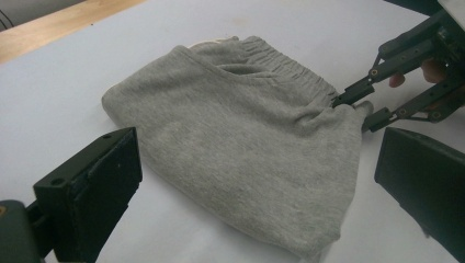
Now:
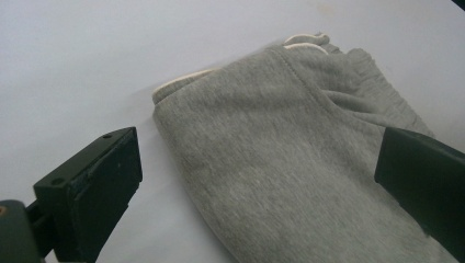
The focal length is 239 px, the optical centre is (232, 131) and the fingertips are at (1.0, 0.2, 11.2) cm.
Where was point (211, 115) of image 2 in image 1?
[139, 97]
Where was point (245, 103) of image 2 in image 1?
[161, 85]
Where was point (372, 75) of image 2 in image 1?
[262, 49]
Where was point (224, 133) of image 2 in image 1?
[150, 105]
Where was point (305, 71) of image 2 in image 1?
[197, 55]
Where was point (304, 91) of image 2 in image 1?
[201, 68]
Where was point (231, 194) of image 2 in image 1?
[159, 140]
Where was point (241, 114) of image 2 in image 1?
[162, 93]
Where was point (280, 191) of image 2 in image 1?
[193, 132]
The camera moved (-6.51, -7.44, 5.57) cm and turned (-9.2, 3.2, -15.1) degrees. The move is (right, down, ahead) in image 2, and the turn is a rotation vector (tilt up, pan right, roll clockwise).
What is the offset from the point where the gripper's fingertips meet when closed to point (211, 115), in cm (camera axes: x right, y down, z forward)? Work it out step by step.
In image 1: (139, 97)
Lens distortion: small
With the camera's turn undone = (139, 97) rotated by (9.2, -3.2, 15.1) degrees = (137, 29)
Parallax in y = 29 - 115 = -86 px
Pixels from centre = 29 - 131 = -102 px
Depth = (focal length * move down - pixels from centre * move ahead) / parallax = (239 * (-7.44) - (-102) * 5.57) / (-86) = (-1778.16 - (-568.14)) / (-86) = -1210.02 / (-86) = 14.1 cm
Right of the camera = (x - centre x) * depth / focal length = (211 - 232) * 14.1 / 239 = -1.2 cm
Down from the camera = (y - centre y) * depth / focal length = (115 - 131) * 14.1 / 239 = -0.9 cm
From the fingertips = (right, down, depth) - fingertips = (-1.2, -0.9, 14.1) - (1.0, 0.2, 11.2) = (-2.2, -1.1, 2.9) cm
Between the fingers? no
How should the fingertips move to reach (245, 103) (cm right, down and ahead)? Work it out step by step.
In image 1: (161, 85)
Lens distortion: small
With the camera's turn undone = (161, 85) rotated by (9.2, -3.2, 15.1) degrees = (163, 22)
Parallax in x = 163 - 245 = -82 px
Pixels from centre = 163 - 232 = -69 px
Depth = (focal length * move right - pixels from centre * move ahead) / parallax = (239 * (-6.51) - (-69) * 5.57) / (-82) = (-1555.89 - (-384.33)) / (-82) = -1171.56 / (-82) = 14.3 cm
Right of the camera = (x - centre x) * depth / focal length = (245 - 232) * 14.3 / 239 = 0.8 cm
Down from the camera = (y - centre y) * depth / focal length = (103 - 131) * 14.3 / 239 = -1.7 cm
From the fingertips = (right, down, depth) - fingertips = (0.8, -1.7, 14.3) - (1.0, 0.2, 11.2) = (-0.2, -1.9, 3.1) cm
Between the fingers? no
